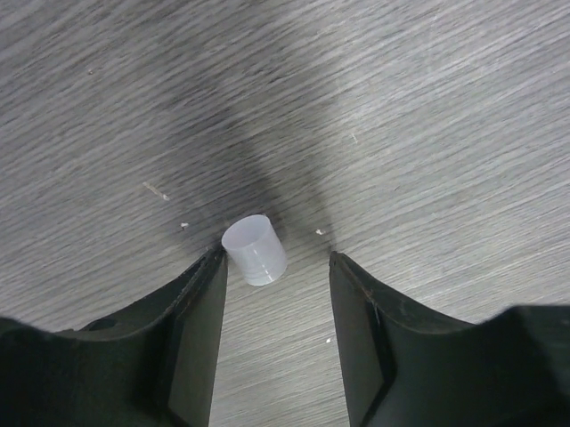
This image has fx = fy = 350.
Let's figure out how wide the small tube is.

1.9 centimetres

wondering how long the small tube is

2.8 centimetres

